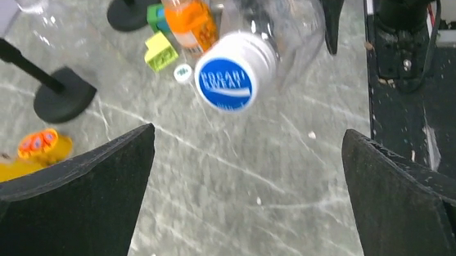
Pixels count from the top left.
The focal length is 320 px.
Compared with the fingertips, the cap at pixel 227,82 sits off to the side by 0.8 cm left.
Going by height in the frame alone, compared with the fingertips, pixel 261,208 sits lower.
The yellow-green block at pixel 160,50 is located 39.5 cm from the end effector's fingertips.
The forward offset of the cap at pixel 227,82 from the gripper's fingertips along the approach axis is 0.8 cm.
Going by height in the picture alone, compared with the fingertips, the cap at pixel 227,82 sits higher.
